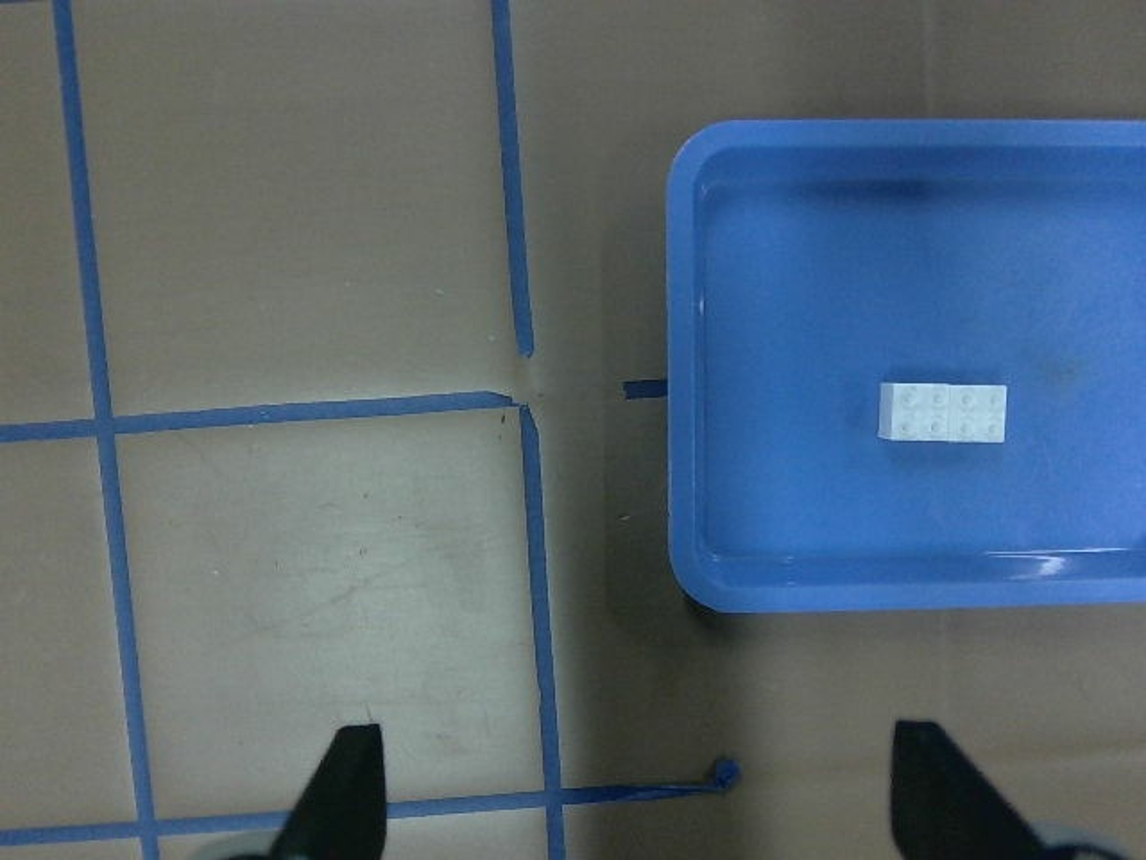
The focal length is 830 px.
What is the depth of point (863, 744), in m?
0.50
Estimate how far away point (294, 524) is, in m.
0.48
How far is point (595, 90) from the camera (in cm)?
46.8
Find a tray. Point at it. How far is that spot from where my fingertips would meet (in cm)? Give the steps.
Where the fingertips would meet: at (641, 730), depth ~ 16.0 cm
Tray: at (853, 255), depth ~ 47.7 cm
Ahead = object depth - fingertip depth = 47.7 - 16.0 = 31.7 cm
Right of the fingertips ~ 14.5 cm
Down from the fingertips ~ -15.8 cm
Distance = sqrt(ahead**2 + right**2 + down**2) = sqrt(31.7**2 + 14.5**2 + (-15.8)**2) = 38.3 cm
